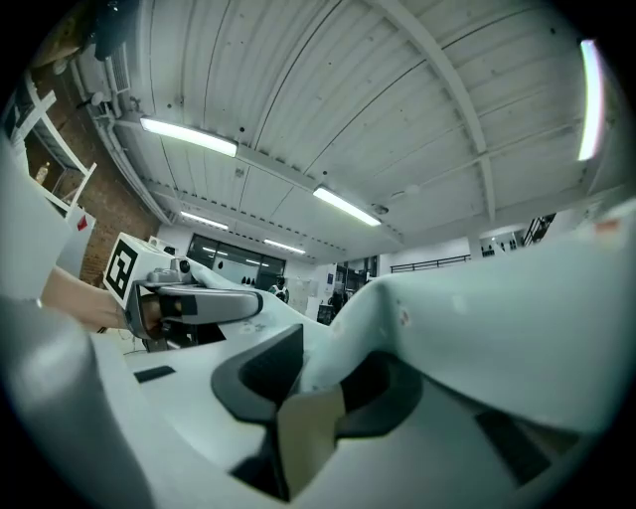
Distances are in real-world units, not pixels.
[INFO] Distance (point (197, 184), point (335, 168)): 2.68 m
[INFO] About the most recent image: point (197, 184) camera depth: 2.35 m
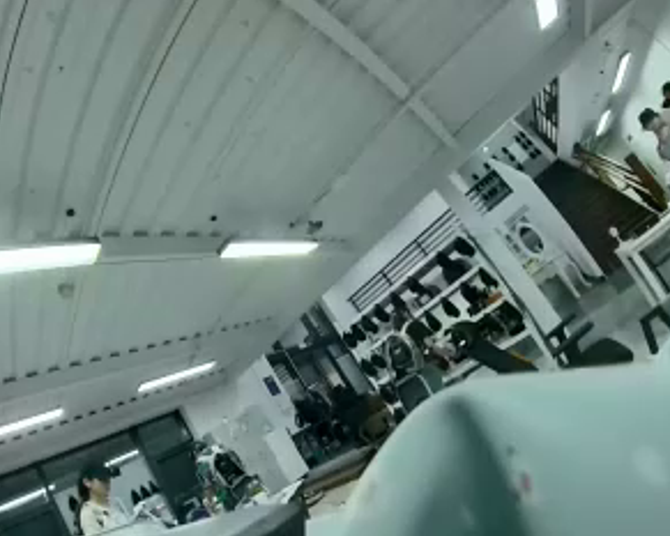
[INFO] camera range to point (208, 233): 3.07 m
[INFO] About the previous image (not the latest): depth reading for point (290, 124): 1.30 m
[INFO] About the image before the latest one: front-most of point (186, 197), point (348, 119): point (348, 119)
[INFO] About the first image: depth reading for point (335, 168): 1.83 m
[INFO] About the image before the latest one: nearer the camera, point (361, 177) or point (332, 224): point (361, 177)
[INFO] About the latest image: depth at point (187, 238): 2.86 m
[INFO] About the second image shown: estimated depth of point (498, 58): 3.28 m
